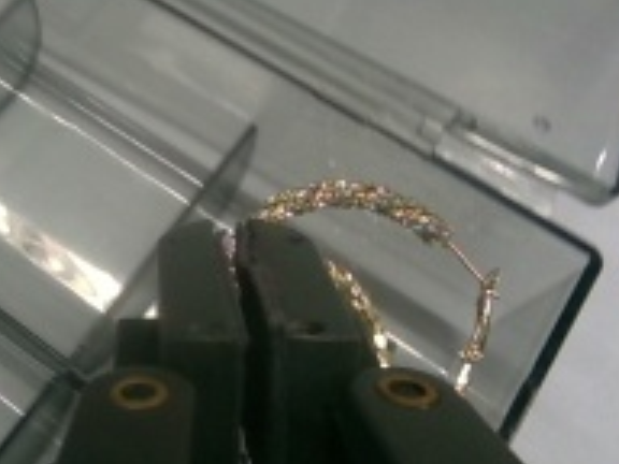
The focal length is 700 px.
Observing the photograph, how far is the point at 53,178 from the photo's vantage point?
152mm

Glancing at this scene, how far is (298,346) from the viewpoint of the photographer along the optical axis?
0.247ft

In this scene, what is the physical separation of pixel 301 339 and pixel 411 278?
0.263 ft

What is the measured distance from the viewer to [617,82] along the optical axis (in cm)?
19.2

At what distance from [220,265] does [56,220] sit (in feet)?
0.23

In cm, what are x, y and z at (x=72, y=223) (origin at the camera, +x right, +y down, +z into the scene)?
(-5.2, -0.2, 14.9)

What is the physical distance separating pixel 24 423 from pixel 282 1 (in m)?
0.12

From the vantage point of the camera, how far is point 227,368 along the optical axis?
7.7cm

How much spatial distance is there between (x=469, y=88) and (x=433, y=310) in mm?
63

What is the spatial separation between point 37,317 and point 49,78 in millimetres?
60

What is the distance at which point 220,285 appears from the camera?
0.09 metres

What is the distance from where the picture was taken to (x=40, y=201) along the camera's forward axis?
15.0cm

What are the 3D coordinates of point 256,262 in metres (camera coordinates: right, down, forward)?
(-0.007, 0.004, 0.091)

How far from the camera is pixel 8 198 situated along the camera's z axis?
0.15m

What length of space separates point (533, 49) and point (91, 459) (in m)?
0.17

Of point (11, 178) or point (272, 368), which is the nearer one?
point (272, 368)

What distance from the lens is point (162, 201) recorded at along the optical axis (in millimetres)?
155

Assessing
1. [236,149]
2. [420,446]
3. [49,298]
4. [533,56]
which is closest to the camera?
[420,446]

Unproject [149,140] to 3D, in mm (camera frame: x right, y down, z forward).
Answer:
(-37, -22, 161)

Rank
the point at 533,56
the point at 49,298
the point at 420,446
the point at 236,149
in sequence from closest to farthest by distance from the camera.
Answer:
the point at 420,446
the point at 49,298
the point at 236,149
the point at 533,56

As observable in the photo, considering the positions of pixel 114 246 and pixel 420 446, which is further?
pixel 114 246

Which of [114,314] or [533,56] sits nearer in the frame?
[114,314]

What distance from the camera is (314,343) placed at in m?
0.08
